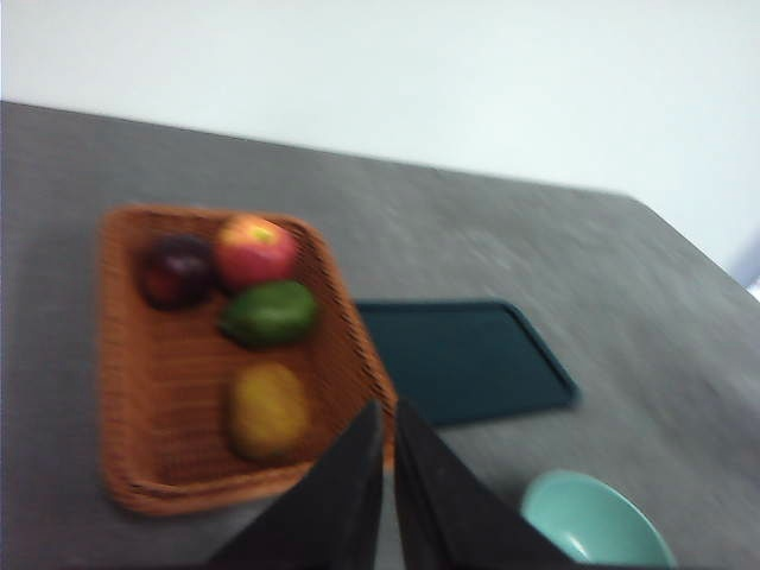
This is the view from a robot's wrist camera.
The yellow-brown fruit is approximately 57 millimeters in width.
The overall length of the green fruit at (x=271, y=311) works out to 82 millimeters.
Width-wise, the red apple comes in at 72 millimeters.
Edge to edge, the green fruit at (x=271, y=311) spans 53 millimeters.
The distance from the camera to the dark purple fruit at (x=176, y=271) comes out to 438 millimeters.
